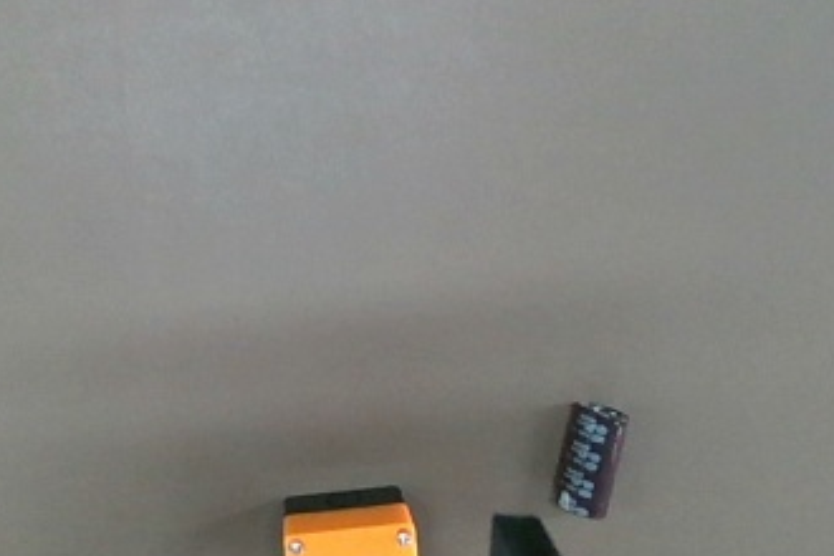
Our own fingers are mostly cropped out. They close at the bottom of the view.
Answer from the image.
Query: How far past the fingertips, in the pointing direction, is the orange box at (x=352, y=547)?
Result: 34.9 cm
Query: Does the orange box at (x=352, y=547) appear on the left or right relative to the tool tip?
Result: right
